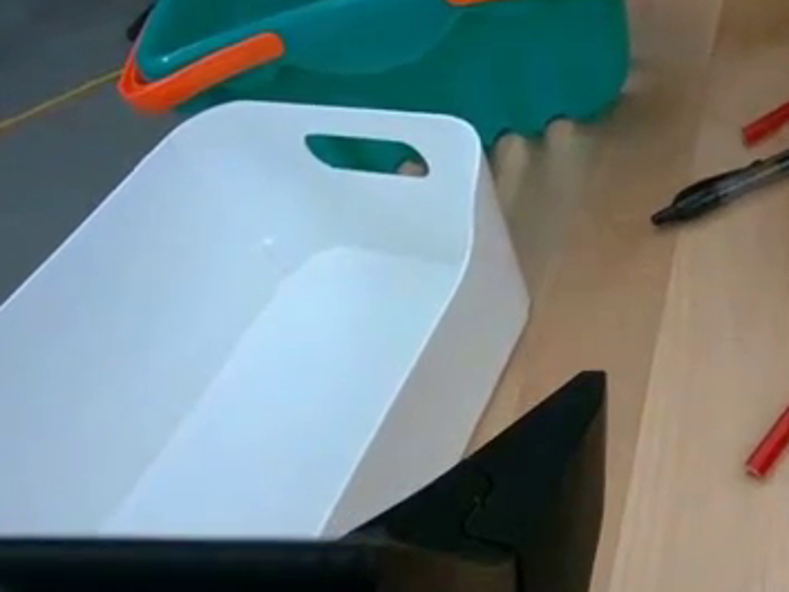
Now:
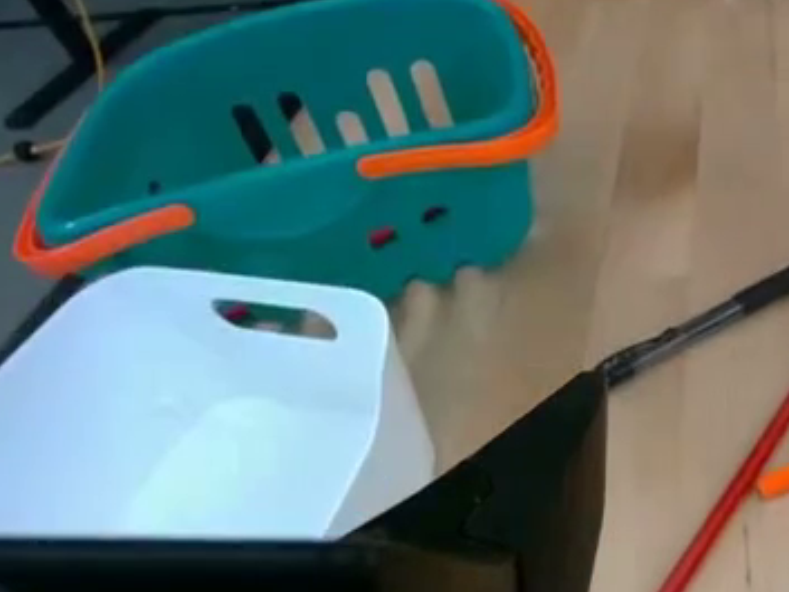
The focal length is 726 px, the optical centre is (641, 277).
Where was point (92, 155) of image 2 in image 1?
[186, 0]
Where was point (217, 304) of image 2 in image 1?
[310, 140]
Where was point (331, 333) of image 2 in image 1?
[423, 170]
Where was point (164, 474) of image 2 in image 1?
[267, 315]
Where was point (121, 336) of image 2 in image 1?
[219, 172]
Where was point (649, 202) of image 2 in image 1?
[754, 51]
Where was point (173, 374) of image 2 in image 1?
[271, 216]
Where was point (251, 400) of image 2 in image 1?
[347, 248]
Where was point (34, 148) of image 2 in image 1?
hidden
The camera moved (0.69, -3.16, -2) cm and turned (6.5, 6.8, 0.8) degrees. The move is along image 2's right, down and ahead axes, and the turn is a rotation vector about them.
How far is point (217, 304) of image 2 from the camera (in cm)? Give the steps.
Match in image 1: (310, 140)
Lens distortion: small
With the camera's turn undone = (310, 140) rotated by (-6.5, -6.8, -0.8) degrees = (204, 223)
Disparity in y = 223 - 304 = -81 px
Pixels from centre = 223 - 277 = -54 px
Depth = (focal length * move down - pixels from centre * move ahead) / disparity = (726 * (-3.16) - (-54) * (-2)) / (-81) = (-2294.16 - 108) / (-81) = -2402.16 / (-81) = 29.7 cm
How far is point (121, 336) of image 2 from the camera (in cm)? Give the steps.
Match in image 1: (219, 172)
Lens distortion: small
With the camera's turn undone = (219, 172) rotated by (-6.5, -6.8, -0.8) degrees = (99, 257)
Disparity in y = 257 - 336 = -79 px
Pixels from centre = 257 - 277 = -20 px
Depth = (focal length * move down - pixels from centre * move ahead) / disparity = (726 * (-3.16) - (-20) * (-2)) / (-79) = (-2294.16 - 40) / (-79) = -2334.16 / (-79) = 29.5 cm
